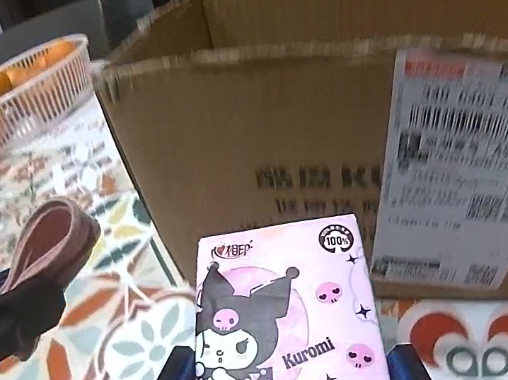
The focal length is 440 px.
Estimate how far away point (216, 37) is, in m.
0.283
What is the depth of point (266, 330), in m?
0.111
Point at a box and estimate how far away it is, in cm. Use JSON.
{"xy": [356, 150], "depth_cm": 17.0}
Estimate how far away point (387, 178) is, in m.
0.177
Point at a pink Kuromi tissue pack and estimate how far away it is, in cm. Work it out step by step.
Position in the image: (289, 347)
Edges: (195, 353), (380, 334)
Apparent size = sqrt((380 - 195)^2 + (353 - 334)^2) = 186 px
Actual size: about 4.8 cm
Depth = focal length * actual size / apparent size = 440 * 4.8 / 186 = 11.4 cm
